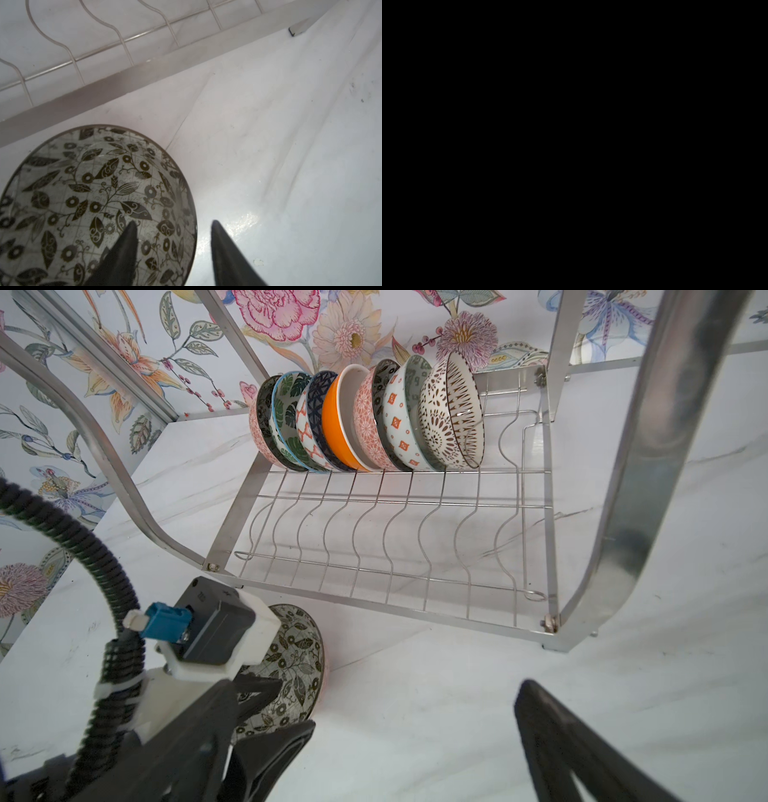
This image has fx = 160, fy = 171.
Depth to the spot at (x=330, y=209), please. 184 millimeters.
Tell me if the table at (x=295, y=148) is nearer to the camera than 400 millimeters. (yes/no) Yes.
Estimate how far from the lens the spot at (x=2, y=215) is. 83 millimeters.
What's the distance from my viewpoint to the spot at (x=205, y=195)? 162 millimeters.
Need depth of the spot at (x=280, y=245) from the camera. 171 millimeters.
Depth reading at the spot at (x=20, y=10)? 139 millimeters.
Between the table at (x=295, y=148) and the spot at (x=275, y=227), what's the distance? 78 millimeters.
